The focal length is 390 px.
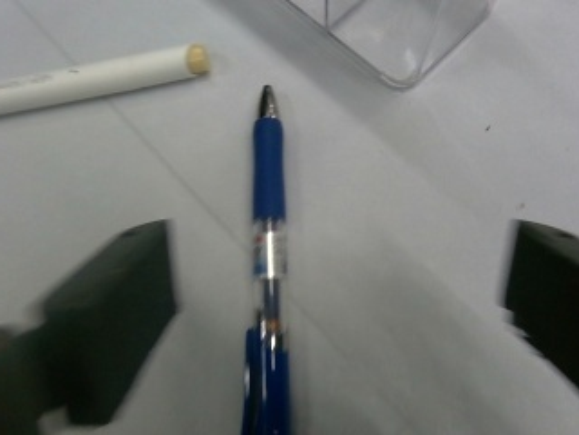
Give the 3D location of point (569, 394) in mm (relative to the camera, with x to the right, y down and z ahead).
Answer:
(88, 56, 120)

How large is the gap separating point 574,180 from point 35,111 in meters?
0.21

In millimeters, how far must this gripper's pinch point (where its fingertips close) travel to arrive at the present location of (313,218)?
32

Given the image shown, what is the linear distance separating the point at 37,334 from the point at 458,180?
0.13 meters

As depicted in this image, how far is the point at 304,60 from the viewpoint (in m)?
0.16

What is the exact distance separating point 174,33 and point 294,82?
0.192 feet

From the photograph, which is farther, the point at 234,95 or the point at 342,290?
the point at 234,95

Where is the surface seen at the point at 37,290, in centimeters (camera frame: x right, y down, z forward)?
(-9.2, 2.7, 14.5)

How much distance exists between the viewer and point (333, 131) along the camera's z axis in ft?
0.50

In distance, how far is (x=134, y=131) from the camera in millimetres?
159

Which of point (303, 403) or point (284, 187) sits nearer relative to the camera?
point (303, 403)

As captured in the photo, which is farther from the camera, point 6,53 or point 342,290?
point 6,53

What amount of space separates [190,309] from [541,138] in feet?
0.47

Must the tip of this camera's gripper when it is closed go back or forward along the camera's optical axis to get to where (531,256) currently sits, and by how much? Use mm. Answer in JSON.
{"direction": "back", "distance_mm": 32}

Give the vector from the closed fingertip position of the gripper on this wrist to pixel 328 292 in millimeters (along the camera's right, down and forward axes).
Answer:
(1, 17, 23)

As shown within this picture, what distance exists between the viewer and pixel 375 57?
0.16 meters

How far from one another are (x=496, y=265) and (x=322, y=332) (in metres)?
0.06

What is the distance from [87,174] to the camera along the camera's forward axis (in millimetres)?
156

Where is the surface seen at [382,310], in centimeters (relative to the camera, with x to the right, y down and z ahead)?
(3.2, 3.1, 13.2)

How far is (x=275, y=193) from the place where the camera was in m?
0.14

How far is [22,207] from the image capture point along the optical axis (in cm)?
15.5

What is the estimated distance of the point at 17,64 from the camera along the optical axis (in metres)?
0.17

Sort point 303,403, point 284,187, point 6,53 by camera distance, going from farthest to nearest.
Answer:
point 6,53
point 284,187
point 303,403

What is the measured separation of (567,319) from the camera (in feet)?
0.23

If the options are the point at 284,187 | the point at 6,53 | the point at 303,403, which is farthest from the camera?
the point at 6,53

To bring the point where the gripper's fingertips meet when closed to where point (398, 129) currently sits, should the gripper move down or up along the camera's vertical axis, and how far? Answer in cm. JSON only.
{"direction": "up", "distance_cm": 4.2}
